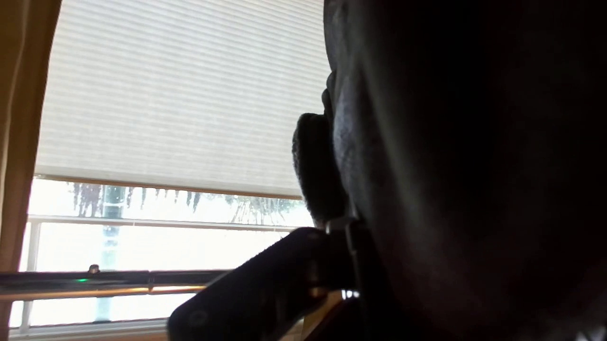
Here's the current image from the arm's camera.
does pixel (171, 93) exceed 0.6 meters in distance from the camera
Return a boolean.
True
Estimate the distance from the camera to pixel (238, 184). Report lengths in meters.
1.239
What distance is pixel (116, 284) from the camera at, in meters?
0.319
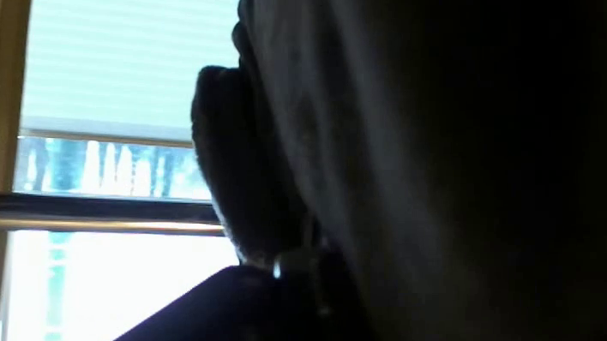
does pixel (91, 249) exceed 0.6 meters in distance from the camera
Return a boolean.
True
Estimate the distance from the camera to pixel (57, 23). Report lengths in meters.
1.138
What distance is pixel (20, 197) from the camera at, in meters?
0.362
